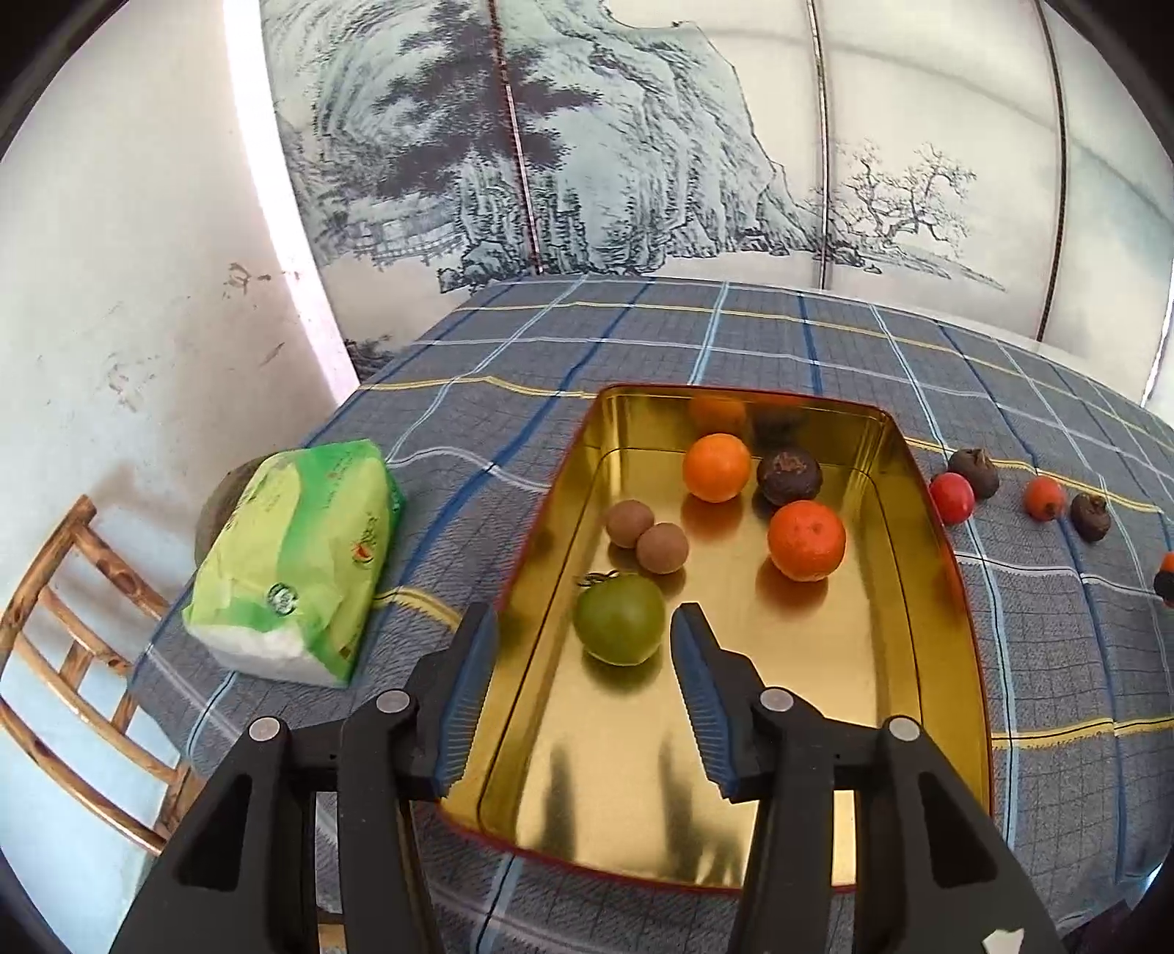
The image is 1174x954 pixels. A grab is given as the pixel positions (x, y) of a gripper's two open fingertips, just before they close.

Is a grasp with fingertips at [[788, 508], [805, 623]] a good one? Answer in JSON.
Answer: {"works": true}

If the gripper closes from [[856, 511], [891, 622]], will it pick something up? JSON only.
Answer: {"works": false, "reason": "misses"}

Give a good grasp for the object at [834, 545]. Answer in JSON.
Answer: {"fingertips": [[744, 538], [854, 580]]}

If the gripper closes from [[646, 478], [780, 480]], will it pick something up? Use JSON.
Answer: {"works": true}

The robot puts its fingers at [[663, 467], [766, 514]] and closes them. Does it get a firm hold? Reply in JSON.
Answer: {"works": true}

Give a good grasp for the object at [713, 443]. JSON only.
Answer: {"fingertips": [[647, 491], [780, 481]]}

